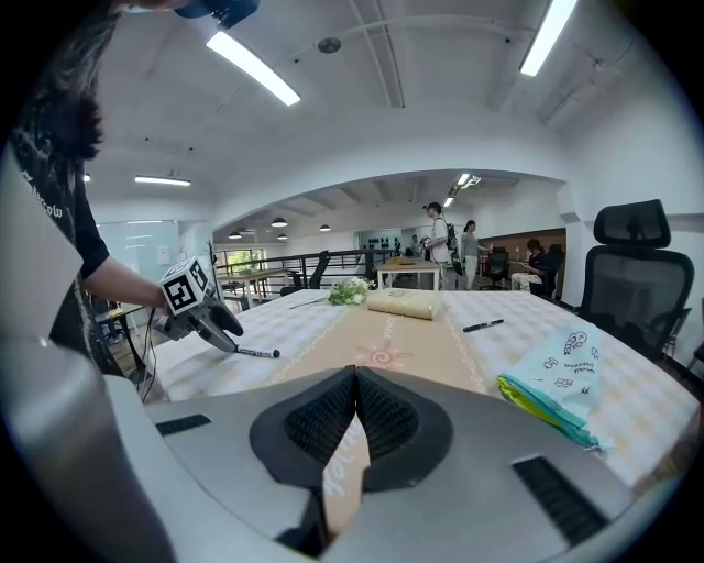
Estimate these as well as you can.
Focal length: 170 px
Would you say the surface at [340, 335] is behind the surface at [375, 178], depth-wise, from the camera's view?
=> no
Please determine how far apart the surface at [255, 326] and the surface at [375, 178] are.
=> 2828 millimeters
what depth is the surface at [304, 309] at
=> 611 millimeters
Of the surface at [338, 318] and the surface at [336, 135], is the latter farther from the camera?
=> yes
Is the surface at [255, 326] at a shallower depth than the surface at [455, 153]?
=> yes
